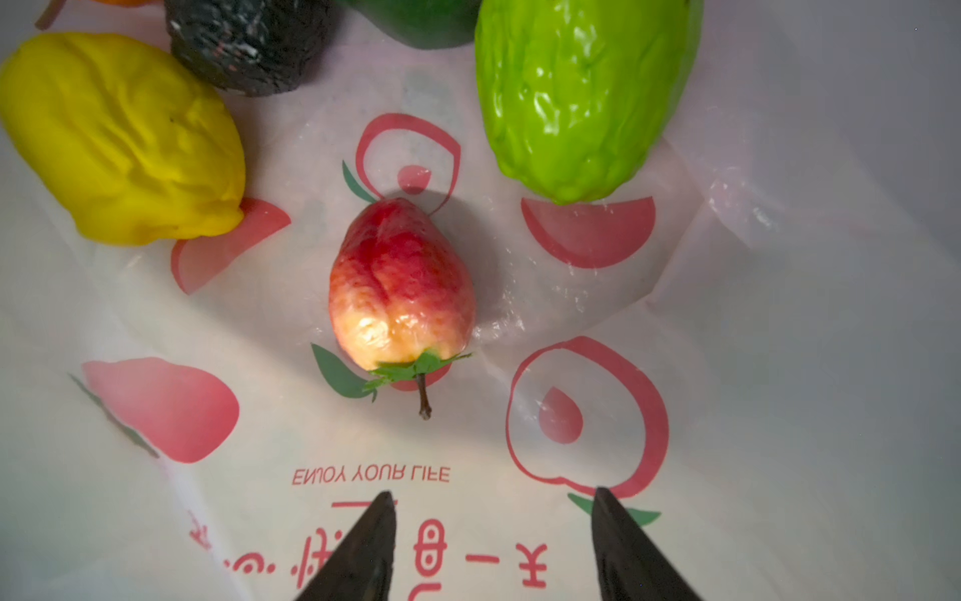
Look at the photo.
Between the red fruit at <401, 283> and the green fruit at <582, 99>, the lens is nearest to the green fruit.
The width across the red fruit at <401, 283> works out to 0.05m.
